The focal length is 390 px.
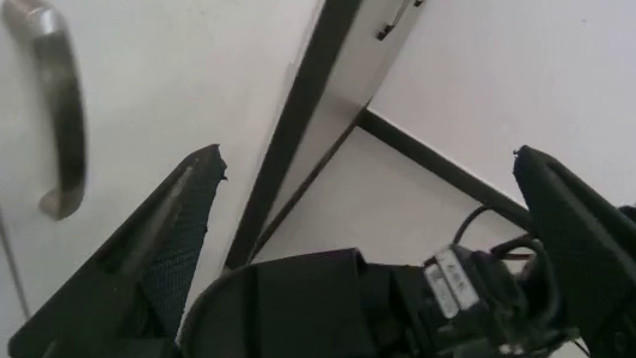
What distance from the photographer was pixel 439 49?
950 millimetres

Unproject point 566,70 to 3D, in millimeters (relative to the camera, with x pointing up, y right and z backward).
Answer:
(254, 578, -865)

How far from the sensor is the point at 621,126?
876 mm

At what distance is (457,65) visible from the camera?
0.962 metres

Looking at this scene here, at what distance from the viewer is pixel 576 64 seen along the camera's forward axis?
0.850 meters

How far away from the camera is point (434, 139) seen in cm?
106.9

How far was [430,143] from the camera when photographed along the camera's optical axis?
107.5cm

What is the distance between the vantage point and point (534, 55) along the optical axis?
0.879m

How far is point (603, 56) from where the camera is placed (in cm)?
82.0

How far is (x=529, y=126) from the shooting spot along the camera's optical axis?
964 millimetres
